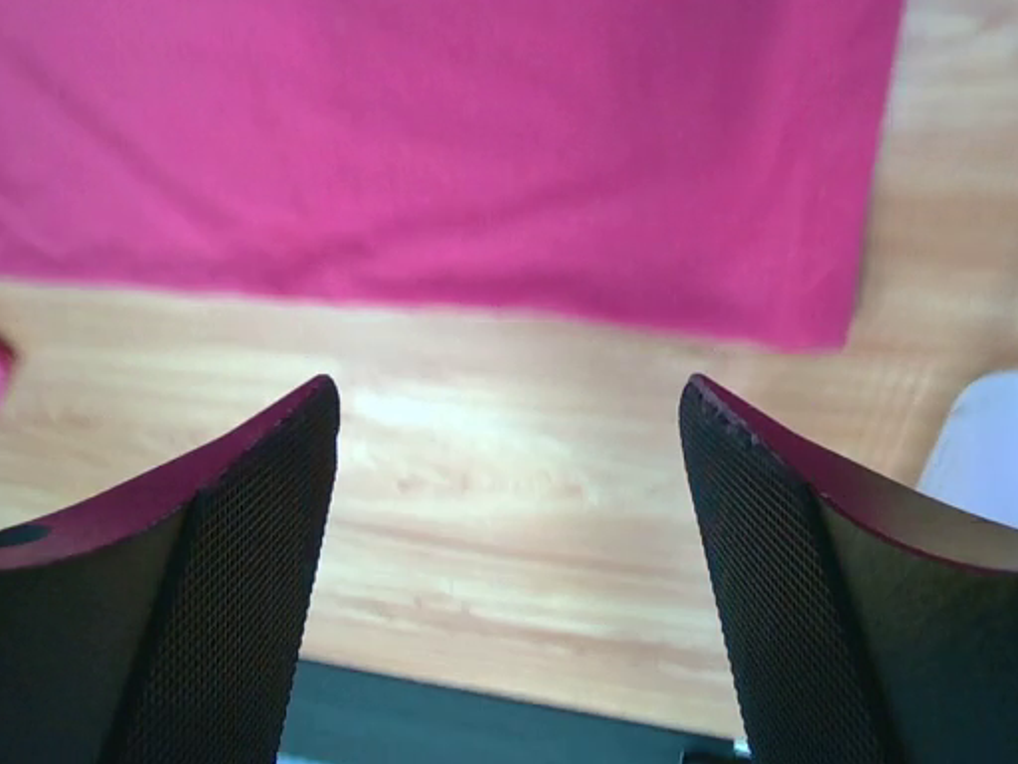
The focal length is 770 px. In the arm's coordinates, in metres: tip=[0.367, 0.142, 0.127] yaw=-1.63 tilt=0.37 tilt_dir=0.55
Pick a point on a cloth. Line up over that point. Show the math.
Cloth: pixel (482, 60)
Going straight down, the gripper lands at: (589, 171)
Offset right in the image ≈ -0.033 m
Offset up in the image ≈ 0.032 m
Image right, in the arm's axes = (cos(yaw), sin(yaw)) = (cos(-1.63), sin(-1.63)) = (-0.059, -0.998)
Image up, in the arm's axes = (-sin(yaw), cos(yaw)) = (0.998, -0.059)
Move = offset right × image right + offset up × image up = -0.033 × (-0.059, -0.998) + 0.032 × (0.998, -0.059) = (0.034, 0.031) m
Target = tip + move = (0.367, 0.142) + (0.034, 0.031) = (0.401, 0.173) m
Distance to move = √(0.034² + 0.031²) = 0.046 m
Lined up before moving (within 0.02 m)? 0.046 ≥ 0.02, so no
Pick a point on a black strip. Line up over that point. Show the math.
Black strip: pixel (350, 719)
Going straight down, the gripper lands at: (589, 171)
Offset right in the image ≈ -0.129 m
Offset up in the image ≈ -0.377 m
Image right, in the arm's axes = (cos(yaw), sin(yaw)) = (cos(-1.63), sin(-1.63)) = (-0.059, -0.998)
Image up, in the arm's axes = (-sin(yaw), cos(yaw)) = (0.998, -0.059)
Move = offset right × image right + offset up × image up = -0.129 × (-0.059, -0.998) + (-0.377) × (0.998, -0.059) = (-0.369, 0.151) m
Target = tip + move = (0.367, 0.142) + (-0.369, 0.151) = (-0.002, 0.293) m
Distance to move = √((-0.369)² + 0.151²) = 0.399 m
Lined up before moving (within 0.02 m)? 0.399 ≥ 0.02, so no
